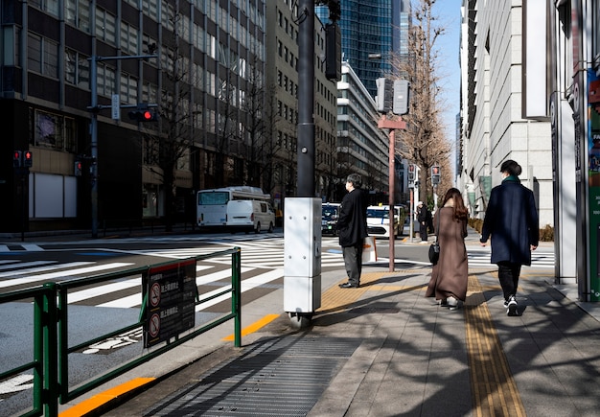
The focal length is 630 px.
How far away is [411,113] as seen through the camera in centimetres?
3316

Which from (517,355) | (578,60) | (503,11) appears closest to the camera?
(517,355)

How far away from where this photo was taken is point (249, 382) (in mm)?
4625

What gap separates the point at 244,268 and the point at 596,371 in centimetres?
959

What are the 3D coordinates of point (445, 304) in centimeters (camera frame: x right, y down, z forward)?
(181, 119, 788)

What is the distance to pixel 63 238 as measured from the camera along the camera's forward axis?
91.5 feet

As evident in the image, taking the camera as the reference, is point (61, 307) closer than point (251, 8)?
Yes

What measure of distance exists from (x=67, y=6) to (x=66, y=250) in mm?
18873

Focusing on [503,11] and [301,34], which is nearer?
[301,34]

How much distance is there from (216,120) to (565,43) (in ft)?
139

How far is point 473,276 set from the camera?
1187 centimetres

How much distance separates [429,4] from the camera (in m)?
32.9

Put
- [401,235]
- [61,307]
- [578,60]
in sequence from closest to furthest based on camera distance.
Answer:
1. [61,307]
2. [578,60]
3. [401,235]

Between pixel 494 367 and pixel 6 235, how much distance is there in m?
26.9

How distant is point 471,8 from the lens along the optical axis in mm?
64562

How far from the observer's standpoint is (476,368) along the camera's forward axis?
4.83 meters

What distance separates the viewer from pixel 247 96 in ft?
174

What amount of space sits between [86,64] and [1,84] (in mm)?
6087

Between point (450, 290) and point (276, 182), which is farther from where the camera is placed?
point (276, 182)

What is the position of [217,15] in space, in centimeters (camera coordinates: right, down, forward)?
(-683, -1588, 5219)

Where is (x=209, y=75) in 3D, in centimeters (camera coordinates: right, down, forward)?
(-722, -1062, 5047)

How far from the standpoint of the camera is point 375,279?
1107 cm

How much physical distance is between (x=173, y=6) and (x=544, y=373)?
1699 inches
